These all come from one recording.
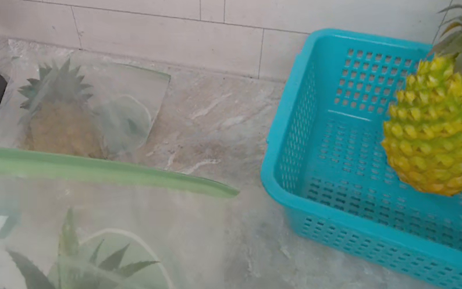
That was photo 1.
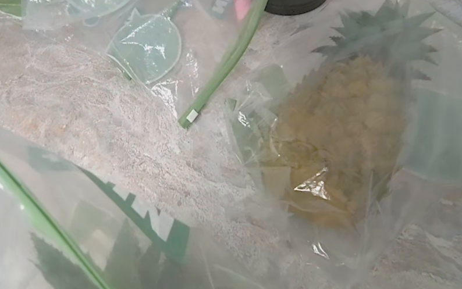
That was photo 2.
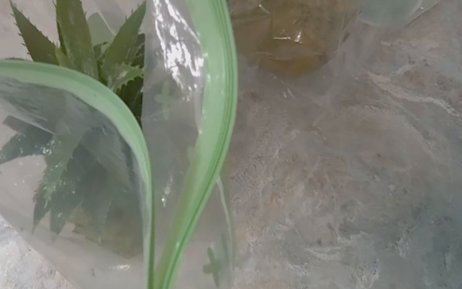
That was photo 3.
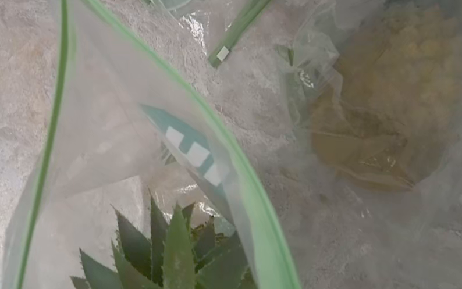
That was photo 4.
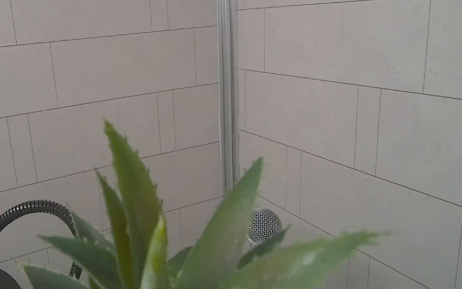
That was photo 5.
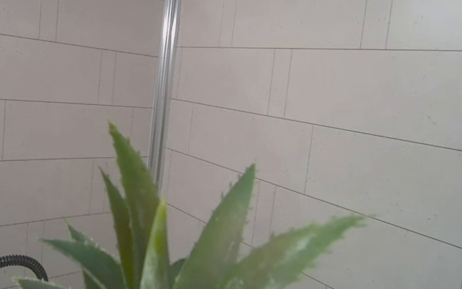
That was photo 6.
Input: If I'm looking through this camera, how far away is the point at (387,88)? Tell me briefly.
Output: About 63.8 cm.
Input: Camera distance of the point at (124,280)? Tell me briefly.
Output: Somewhere near 10.0 cm.
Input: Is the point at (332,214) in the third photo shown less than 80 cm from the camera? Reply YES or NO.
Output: YES
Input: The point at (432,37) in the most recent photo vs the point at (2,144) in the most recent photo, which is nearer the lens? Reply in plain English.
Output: Should be the point at (432,37) in the most recent photo.
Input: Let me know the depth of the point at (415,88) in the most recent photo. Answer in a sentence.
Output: The camera is 61.4 cm from the point at (415,88) in the most recent photo.
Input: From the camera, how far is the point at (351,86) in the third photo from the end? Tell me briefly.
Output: 33.8 cm.
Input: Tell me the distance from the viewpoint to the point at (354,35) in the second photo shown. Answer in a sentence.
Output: I'd say 43.0 cm.
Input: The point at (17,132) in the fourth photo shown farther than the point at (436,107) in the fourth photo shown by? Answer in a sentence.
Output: I'd say 6.1 cm.
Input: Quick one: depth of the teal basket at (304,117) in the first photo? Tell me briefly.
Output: Close to 50.6 cm.
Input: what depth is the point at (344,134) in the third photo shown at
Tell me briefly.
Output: Depth: 43.4 cm.
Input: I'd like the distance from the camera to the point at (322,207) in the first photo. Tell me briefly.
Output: Maybe 38.1 cm.
